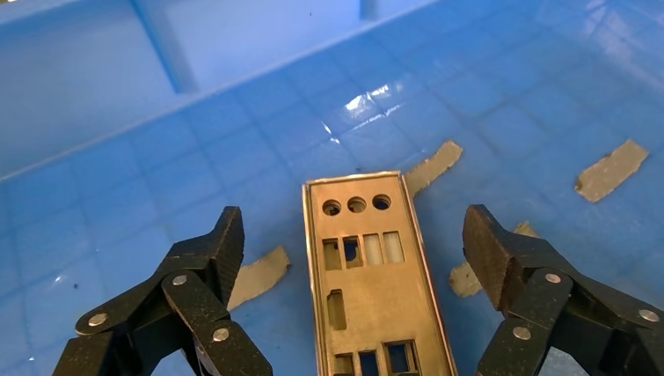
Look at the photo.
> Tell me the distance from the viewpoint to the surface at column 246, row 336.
0.085 m
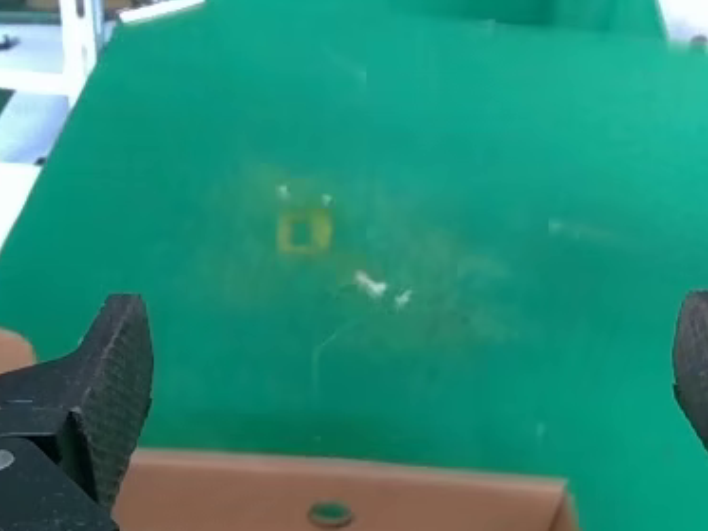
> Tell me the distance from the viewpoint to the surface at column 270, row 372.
0.400 m
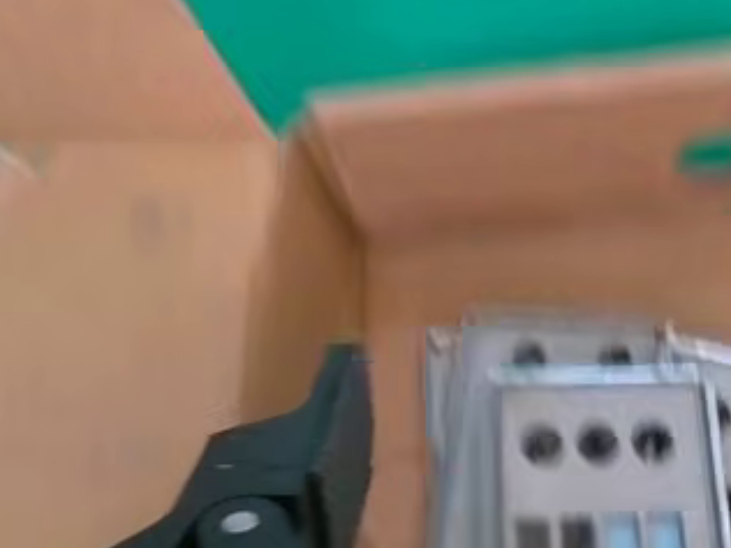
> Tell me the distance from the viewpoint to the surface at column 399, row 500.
0.226 m
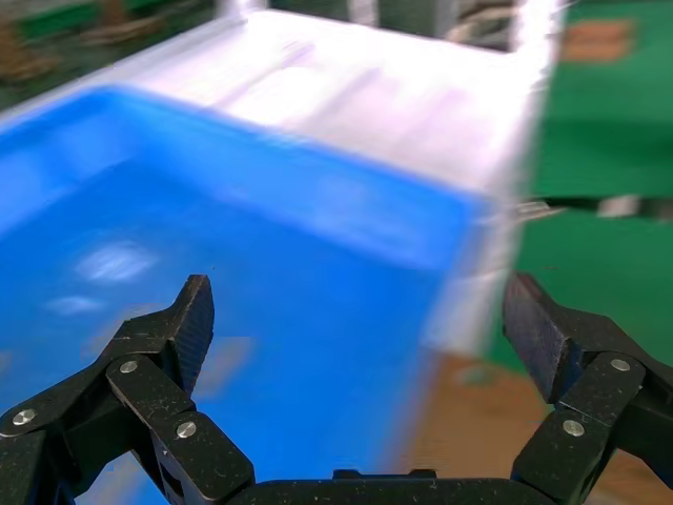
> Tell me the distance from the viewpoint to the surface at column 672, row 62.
1.268 m
